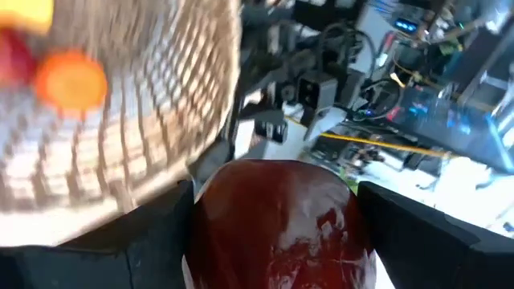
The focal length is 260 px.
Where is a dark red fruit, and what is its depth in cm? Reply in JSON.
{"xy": [277, 225], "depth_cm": 8.2}
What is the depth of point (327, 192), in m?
0.093
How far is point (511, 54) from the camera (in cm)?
330.0
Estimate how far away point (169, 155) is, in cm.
27.8
